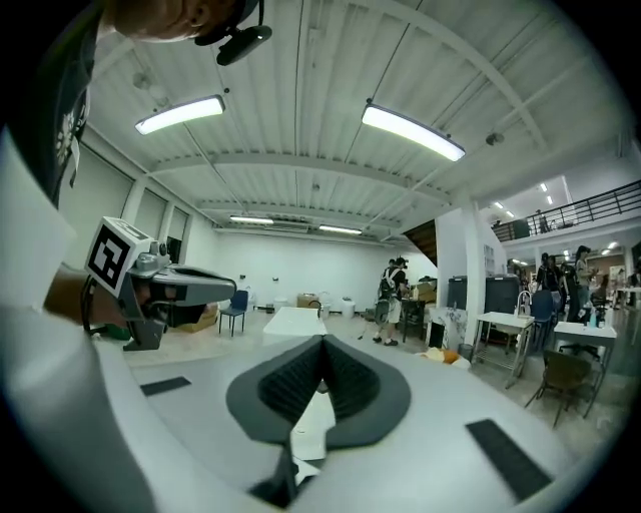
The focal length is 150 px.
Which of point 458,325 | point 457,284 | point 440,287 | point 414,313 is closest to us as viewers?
point 458,325

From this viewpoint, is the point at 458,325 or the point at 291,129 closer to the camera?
the point at 291,129

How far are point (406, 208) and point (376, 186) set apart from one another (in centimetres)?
125.8

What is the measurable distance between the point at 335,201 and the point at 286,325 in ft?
9.310

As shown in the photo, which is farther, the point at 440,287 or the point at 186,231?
the point at 186,231

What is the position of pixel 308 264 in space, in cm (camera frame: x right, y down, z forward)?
(-48.8, 12.5, 537.4)

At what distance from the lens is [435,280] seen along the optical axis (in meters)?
3.943

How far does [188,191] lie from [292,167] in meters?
3.070

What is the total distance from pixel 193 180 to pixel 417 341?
6.053 metres

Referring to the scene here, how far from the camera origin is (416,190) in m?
2.286

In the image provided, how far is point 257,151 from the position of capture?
1931 mm

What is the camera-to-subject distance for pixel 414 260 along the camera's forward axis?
5.771 m

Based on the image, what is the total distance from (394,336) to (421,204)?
3.206 meters

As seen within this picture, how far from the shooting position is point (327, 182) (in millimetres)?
2732

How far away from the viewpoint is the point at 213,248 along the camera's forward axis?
4.769 metres

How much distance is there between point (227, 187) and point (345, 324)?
4.547 metres

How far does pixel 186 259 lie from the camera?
3.411m

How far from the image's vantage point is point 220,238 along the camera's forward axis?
5.021 metres

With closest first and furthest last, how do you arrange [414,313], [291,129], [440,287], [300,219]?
[291,129]
[440,287]
[414,313]
[300,219]

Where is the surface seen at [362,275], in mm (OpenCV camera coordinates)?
(1480, 546, 5597)

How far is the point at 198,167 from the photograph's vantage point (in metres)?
1.897

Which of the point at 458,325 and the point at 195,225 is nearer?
the point at 458,325

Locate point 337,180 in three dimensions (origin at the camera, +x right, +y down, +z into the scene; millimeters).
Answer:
(268, -1492, 2645)
